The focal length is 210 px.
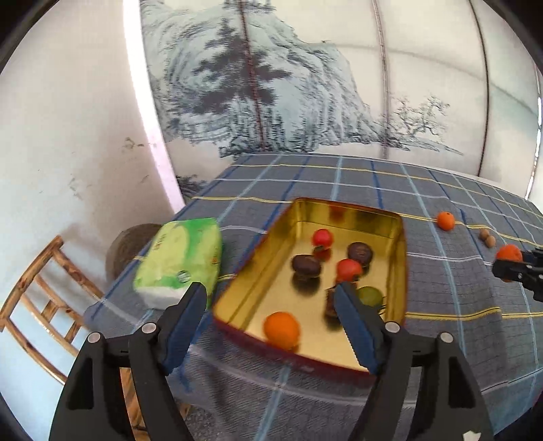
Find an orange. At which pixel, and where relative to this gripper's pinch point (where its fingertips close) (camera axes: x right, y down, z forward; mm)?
(281,329), offset (11, 58, 50)

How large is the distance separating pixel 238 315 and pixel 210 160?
822 millimetres

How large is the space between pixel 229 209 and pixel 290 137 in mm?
494

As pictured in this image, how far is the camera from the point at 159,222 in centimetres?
101.2

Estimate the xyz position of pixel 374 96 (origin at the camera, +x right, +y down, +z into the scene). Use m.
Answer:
(0.385, -0.497, 0.586)

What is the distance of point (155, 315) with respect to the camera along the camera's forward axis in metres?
0.236

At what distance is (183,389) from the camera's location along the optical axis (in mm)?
158

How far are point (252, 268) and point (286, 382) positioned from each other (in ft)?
0.459

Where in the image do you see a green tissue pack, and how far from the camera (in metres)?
(180,260), 0.238 metres

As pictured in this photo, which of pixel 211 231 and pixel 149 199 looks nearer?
pixel 211 231

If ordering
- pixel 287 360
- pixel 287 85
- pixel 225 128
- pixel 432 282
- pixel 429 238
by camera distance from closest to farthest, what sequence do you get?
pixel 287 360 → pixel 432 282 → pixel 429 238 → pixel 287 85 → pixel 225 128

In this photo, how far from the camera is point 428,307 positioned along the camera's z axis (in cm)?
19.5

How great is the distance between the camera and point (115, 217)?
74.0 cm

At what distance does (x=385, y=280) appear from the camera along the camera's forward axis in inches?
9.59

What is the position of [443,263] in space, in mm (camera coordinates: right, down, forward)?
(270, 51, 241)

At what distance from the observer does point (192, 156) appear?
895 millimetres

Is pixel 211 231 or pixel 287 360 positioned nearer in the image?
pixel 287 360

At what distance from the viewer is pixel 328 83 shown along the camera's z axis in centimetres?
60.1

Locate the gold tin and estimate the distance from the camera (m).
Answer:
(403, 257), 0.214 m

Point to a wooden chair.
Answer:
(50, 310)

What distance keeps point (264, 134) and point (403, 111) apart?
567 mm
